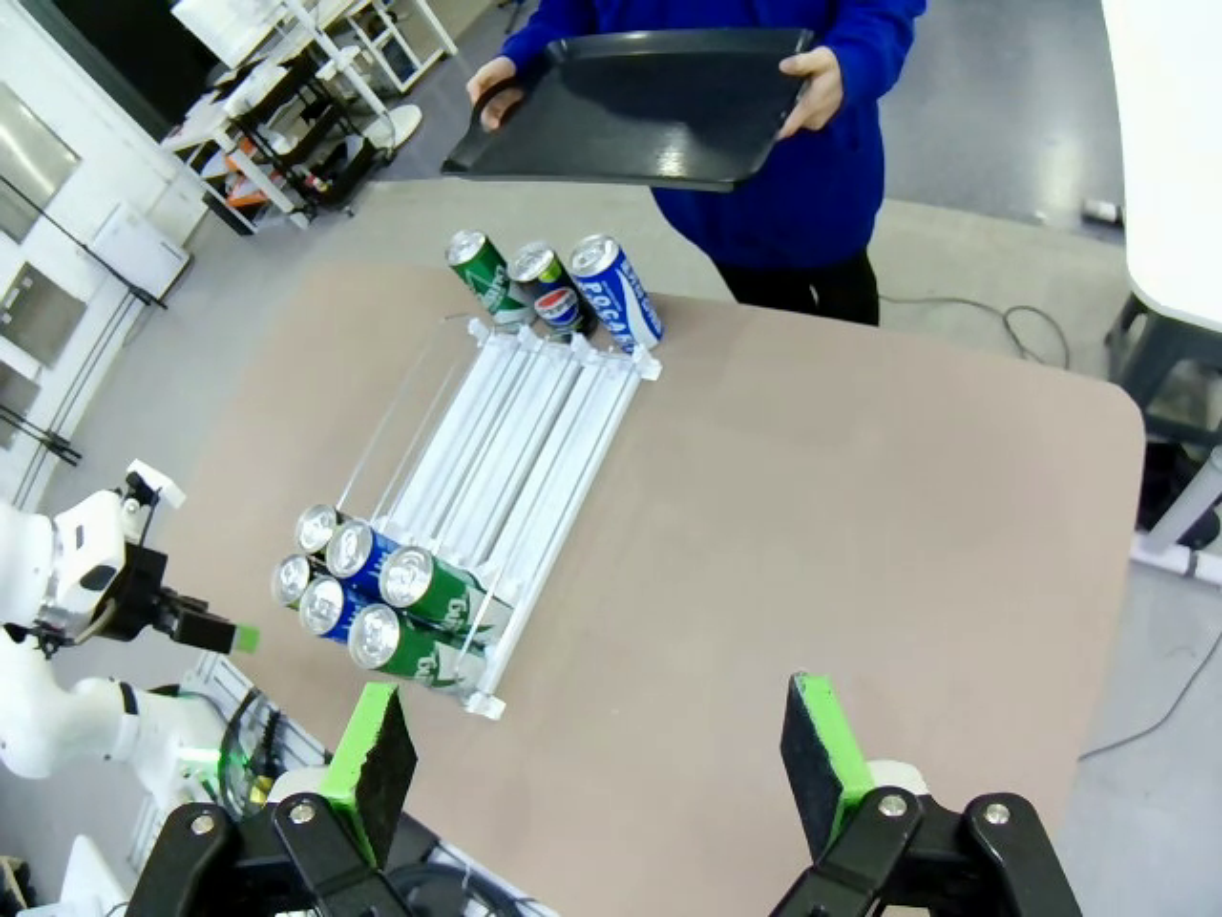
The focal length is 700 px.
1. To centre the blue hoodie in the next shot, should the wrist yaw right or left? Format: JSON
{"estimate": "right"}
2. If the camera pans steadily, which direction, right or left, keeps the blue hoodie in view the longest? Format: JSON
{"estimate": "right"}
